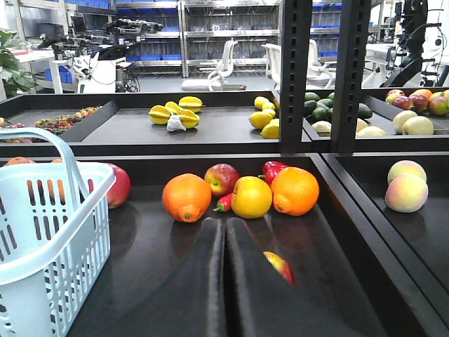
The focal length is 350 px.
- Does the yellow fruit near (251,200) stretch wider than 0.04 m?
- Yes
- What's the z-distance of the yellow fruit near (251,200) from the camera?
- ~0.654 m
- For this image, determine the depth of the red apple near (222,175).
- ~0.739 m
